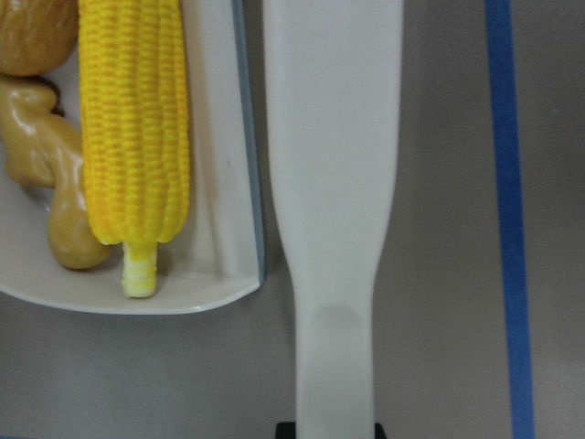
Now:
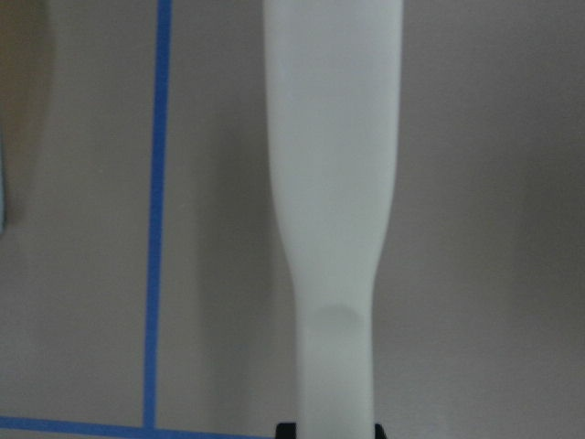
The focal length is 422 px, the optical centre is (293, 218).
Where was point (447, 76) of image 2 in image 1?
out of view
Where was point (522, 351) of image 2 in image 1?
out of view
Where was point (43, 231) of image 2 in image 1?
hidden
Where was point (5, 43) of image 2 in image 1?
out of view
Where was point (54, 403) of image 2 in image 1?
out of view
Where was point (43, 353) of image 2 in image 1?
hidden
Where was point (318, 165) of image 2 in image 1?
moved
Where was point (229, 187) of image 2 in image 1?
out of view
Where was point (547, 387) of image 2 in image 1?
out of view
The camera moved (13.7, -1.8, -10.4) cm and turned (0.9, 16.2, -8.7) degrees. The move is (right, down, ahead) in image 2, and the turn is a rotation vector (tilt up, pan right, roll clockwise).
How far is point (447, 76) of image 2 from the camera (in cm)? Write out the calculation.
Match in image 1: out of view, so can't triangulate
Depth ≈ 28.9 cm
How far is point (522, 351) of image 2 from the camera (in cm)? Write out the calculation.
Match in image 1: out of view, so can't triangulate
Depth ≈ 31.0 cm
